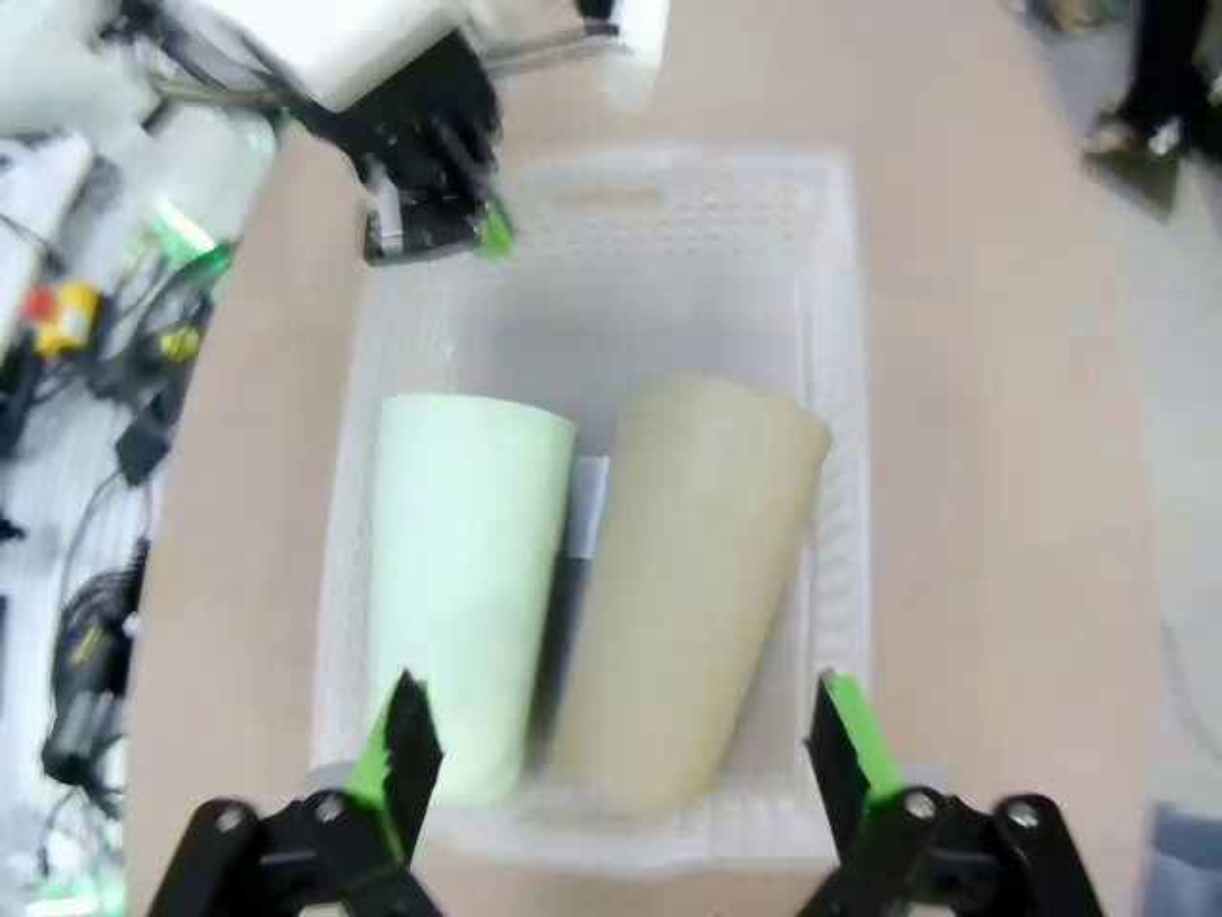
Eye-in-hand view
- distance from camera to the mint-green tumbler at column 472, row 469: 24.4 centimetres
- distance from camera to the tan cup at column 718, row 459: 23.2 centimetres
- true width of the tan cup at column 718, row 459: 6.8 centimetres
